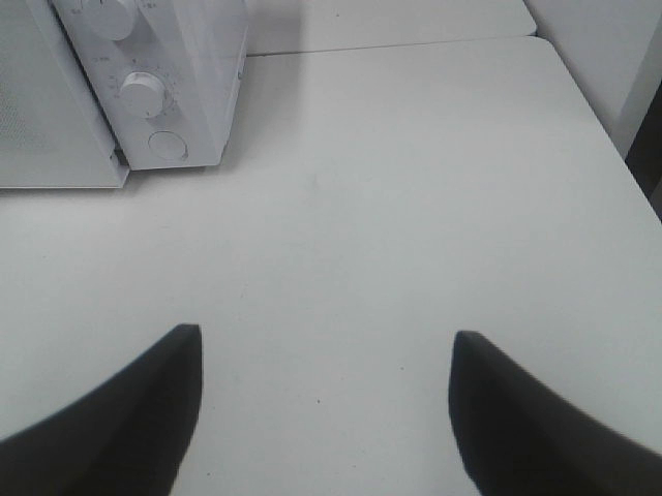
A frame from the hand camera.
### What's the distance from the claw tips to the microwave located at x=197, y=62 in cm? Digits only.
40.5

